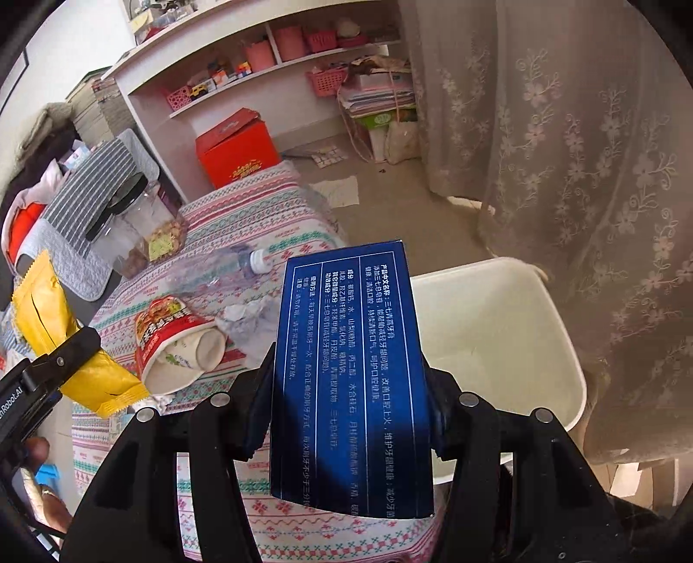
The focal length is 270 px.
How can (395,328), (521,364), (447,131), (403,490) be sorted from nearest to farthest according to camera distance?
1. (403,490)
2. (395,328)
3. (521,364)
4. (447,131)

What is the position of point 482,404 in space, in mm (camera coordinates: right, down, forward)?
(43, 38, 70)

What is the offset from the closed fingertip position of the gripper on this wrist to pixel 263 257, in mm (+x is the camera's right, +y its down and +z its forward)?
(-105, -69, 190)

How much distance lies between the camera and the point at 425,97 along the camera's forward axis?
0.588m

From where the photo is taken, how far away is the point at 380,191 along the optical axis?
83.2 cm

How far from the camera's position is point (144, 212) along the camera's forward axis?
348mm

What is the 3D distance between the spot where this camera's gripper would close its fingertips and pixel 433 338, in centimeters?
32.1

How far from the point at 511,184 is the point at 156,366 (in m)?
0.617

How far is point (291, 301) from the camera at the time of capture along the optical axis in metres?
0.112

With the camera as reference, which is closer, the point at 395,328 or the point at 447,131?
the point at 395,328

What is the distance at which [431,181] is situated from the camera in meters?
0.720

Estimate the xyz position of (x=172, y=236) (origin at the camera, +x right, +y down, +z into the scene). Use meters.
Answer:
(-0.332, -0.088, 0.423)

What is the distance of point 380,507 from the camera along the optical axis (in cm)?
6.1

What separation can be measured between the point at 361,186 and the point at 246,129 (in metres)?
0.440

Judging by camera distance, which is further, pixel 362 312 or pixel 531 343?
pixel 531 343

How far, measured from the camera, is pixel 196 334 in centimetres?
25.2

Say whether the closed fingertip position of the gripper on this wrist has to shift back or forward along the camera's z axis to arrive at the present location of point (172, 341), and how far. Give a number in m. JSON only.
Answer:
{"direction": "forward", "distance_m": 0.098}

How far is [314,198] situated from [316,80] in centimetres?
70.0

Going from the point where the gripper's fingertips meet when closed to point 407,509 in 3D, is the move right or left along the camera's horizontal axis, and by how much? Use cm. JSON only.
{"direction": "right", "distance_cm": 1.7}

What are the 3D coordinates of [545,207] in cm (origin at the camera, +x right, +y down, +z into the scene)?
(37.0, -14.1, 38.3)

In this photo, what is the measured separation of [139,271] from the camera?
0.435m

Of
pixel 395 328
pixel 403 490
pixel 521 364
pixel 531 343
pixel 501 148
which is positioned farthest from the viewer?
pixel 501 148

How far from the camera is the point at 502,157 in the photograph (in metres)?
0.381

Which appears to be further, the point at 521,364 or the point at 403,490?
the point at 521,364

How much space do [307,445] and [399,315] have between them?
5.8 centimetres

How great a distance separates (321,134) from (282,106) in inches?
9.53

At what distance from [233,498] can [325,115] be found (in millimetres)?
1337
